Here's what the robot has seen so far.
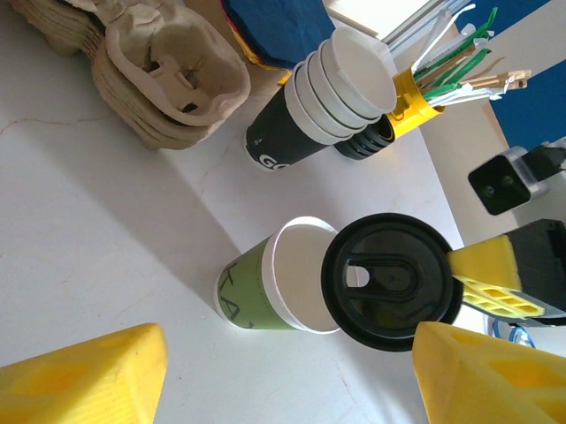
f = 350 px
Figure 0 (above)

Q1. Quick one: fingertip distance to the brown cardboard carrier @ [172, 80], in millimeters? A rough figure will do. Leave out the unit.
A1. 289

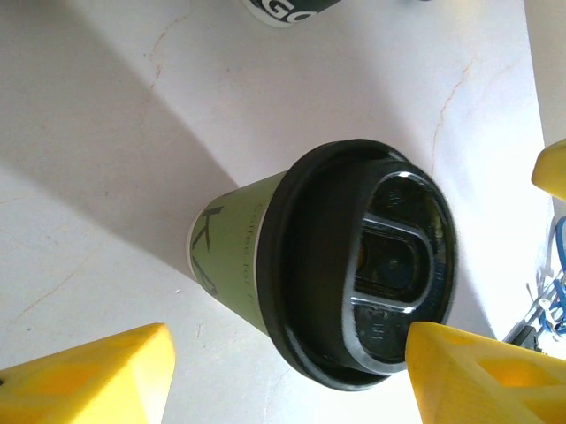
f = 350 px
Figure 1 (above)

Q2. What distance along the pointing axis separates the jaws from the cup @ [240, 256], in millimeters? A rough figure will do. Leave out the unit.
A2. 38

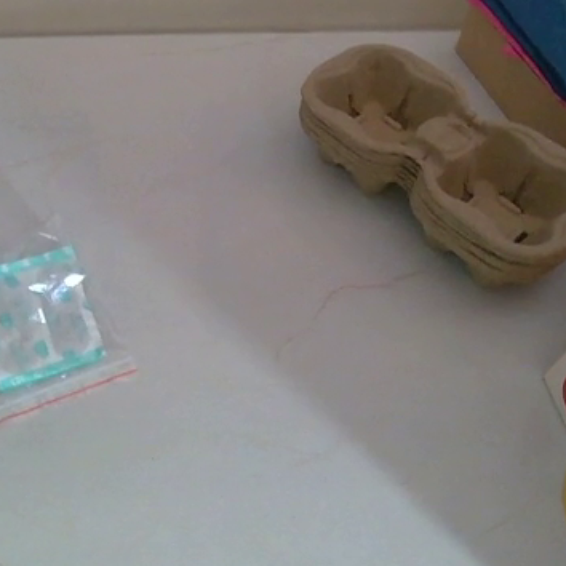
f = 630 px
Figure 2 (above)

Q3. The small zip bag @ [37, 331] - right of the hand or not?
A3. no

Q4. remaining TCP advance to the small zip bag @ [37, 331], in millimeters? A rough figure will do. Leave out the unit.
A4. 260

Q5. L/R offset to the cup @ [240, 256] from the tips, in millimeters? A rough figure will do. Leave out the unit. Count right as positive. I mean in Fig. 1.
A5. -18

